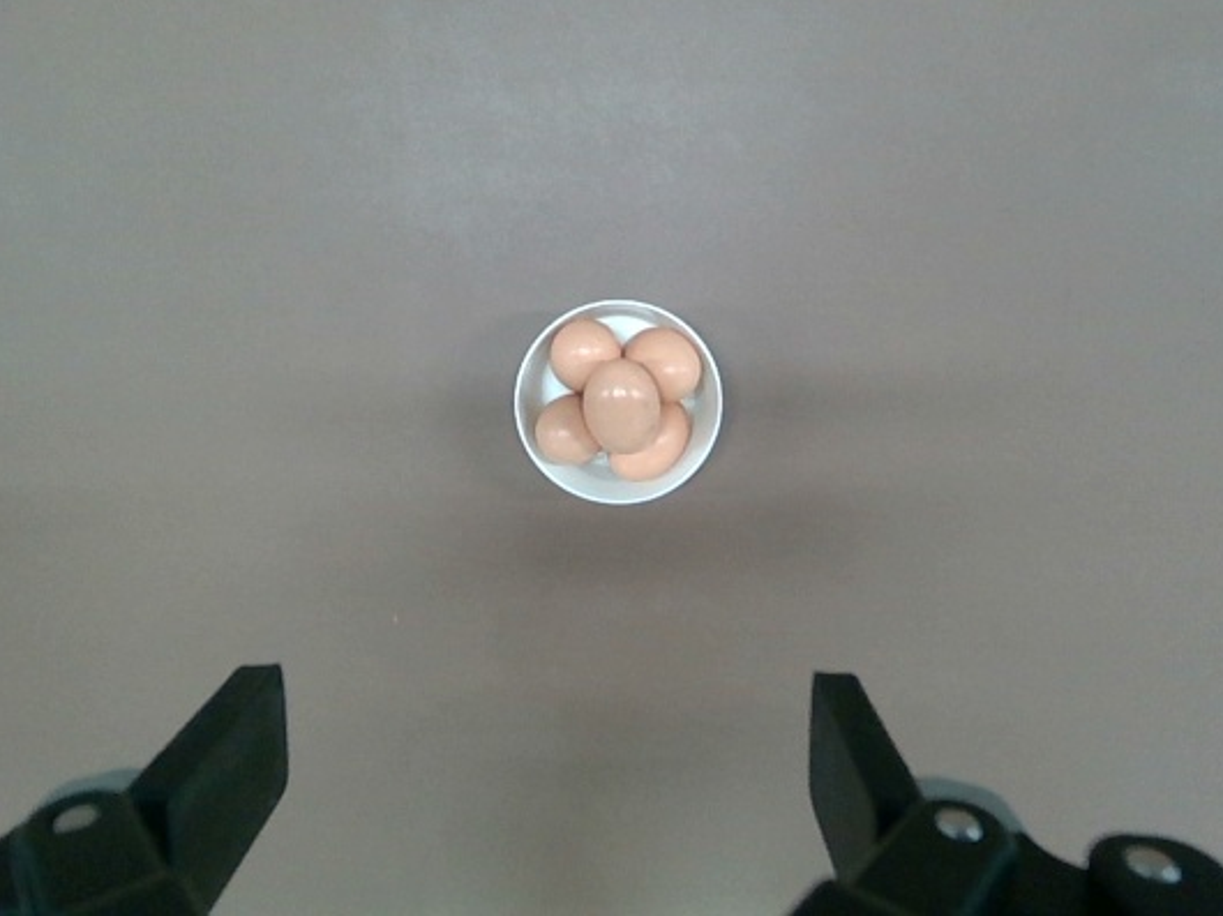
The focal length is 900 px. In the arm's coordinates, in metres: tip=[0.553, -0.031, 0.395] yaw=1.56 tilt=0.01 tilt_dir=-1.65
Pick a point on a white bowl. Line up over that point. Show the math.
White bowl: pixel (626, 317)
Where the gripper would land: (596, 404)
Gap right in the picture ~ 0.018 m
Gap up in the picture ~ 0.045 m
Picture right, in the arm's axes = (cos(yaw), sin(yaw)) = (cos(1.56), sin(1.56)) = (0.011, 1.000)
Picture up, in the arm's axes = (-sin(yaw), cos(yaw)) = (-1.000, 0.011)
Move = gap right * picture right + gap up * picture up = 0.018 * (0.011, 1.000) + 0.045 * (-1.000, 0.011) = (-0.045, 0.018) m
Target = tip + move = (0.553, -0.031) + (-0.045, 0.018) = (0.508, -0.013) m
Distance to move = sqrt((-0.045)**2 + 0.018**2) = 0.048 m
Lined up before the move (within 0.02 m)? 0.048 >= 0.02, so no
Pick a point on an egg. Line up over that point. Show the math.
Egg: pixel (621, 398)
Where the gripper would land: (596, 404)
Gap right in the picture ~ 0.014 m
Gap up in the picture ~ 0.004 m
Picture right, in the arm's axes = (cos(yaw), sin(yaw)) = (cos(1.56), sin(1.56)) = (0.011, 1.000)
Picture up, in the arm's axes = (-sin(yaw), cos(yaw)) = (-1.000, 0.011)
Move = gap right * picture right + gap up * picture up = 0.014 * (0.011, 1.000) + 0.004 * (-1.000, 0.011) = (-0.004, 0.014) m
Target = tip + move = (0.553, -0.031) + (-0.004, 0.014) = (0.549, -0.017) m
Distance to move = sqrt((-0.004)**2 + 0.014**2) = 0.015 m
Lined up before the move (within 0.02 m)? 0.015 < 0.02, so yes
